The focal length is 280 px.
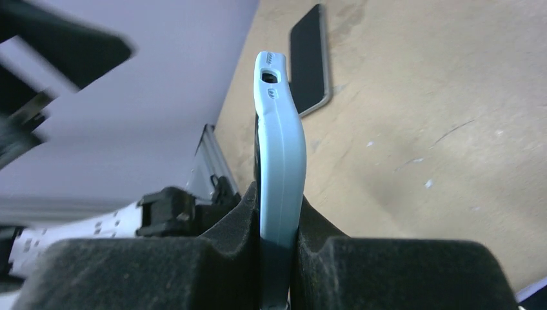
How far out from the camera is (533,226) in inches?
6.60

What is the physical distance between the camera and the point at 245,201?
11.3cm

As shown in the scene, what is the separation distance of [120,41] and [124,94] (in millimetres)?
456

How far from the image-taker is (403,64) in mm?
257

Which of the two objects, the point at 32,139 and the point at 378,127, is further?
the point at 378,127

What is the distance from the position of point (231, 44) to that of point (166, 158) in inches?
12.70

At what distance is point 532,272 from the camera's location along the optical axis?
0.543 feet

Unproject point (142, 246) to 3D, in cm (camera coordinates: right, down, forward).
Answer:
(-1.7, 1.1, 3.4)

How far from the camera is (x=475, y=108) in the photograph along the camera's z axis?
0.202m

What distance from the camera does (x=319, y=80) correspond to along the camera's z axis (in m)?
0.341

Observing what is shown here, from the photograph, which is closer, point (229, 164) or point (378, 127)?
point (378, 127)

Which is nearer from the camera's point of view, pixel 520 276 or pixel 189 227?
pixel 520 276

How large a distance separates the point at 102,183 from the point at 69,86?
0.812 ft

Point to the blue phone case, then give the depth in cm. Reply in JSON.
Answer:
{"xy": [280, 161], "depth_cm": 7.2}

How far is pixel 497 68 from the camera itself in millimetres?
194

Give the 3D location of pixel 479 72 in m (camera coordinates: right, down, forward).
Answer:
(0.147, -0.064, 0.202)

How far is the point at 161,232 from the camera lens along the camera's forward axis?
1.299 ft

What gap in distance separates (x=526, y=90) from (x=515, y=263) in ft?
0.362
